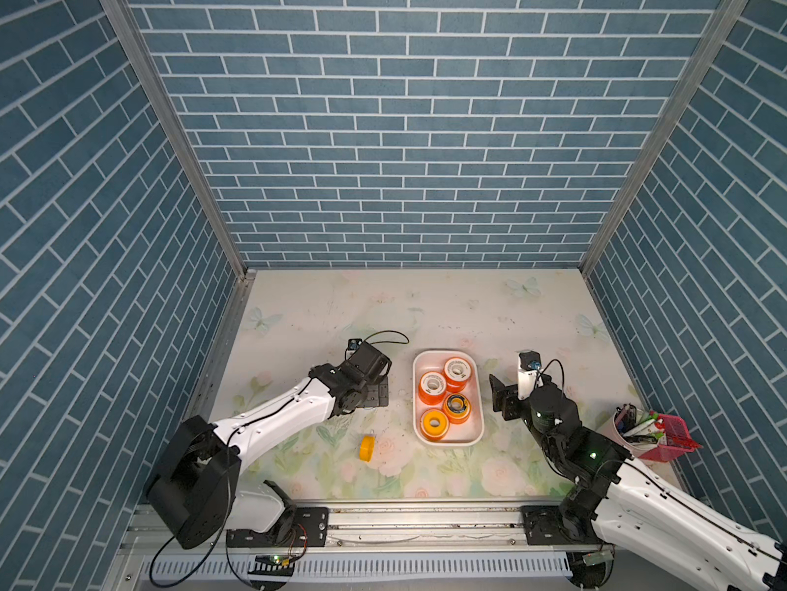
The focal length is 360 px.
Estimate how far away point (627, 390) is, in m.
0.965
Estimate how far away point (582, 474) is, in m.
0.559
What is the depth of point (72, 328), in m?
0.623
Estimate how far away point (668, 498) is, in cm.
50.3
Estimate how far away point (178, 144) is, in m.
0.898
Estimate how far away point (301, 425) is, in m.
0.545
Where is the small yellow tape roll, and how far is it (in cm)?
(366, 450), 81.0 cm
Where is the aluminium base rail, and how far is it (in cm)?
(533, 523), 75.2 cm
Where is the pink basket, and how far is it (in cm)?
(677, 438), 80.1 cm
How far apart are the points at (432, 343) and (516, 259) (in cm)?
45.5
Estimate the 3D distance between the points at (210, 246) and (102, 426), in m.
0.571
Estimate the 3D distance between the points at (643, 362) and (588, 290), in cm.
29.3
